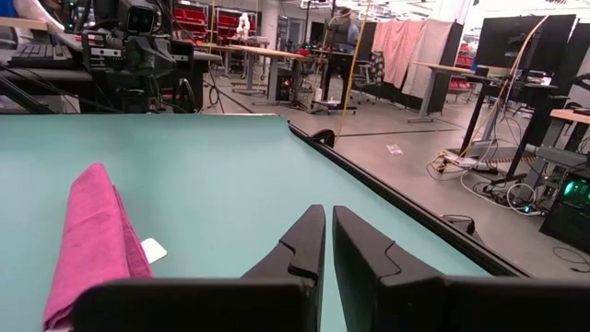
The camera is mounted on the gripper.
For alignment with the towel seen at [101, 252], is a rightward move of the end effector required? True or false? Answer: false
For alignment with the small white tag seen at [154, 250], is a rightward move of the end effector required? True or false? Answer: false
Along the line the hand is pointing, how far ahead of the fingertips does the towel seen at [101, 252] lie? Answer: about 134mm
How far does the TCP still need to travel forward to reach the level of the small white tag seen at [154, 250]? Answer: about 177mm
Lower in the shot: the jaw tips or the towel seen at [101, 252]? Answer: the towel seen at [101, 252]
